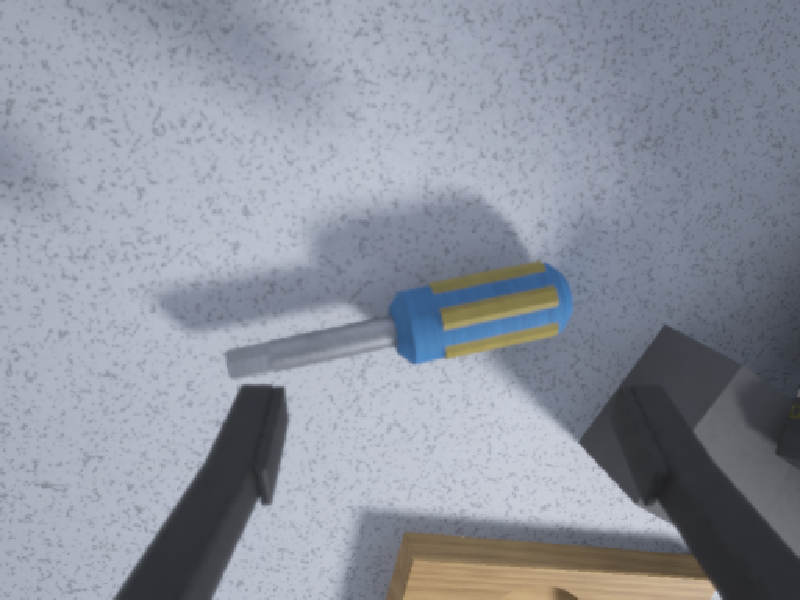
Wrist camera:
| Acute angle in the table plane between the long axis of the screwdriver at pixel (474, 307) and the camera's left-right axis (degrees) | 9 |
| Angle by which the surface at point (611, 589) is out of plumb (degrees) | 90 |
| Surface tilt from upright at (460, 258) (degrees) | 90 |
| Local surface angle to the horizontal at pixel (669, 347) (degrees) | 90 |
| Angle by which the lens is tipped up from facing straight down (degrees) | 20 |
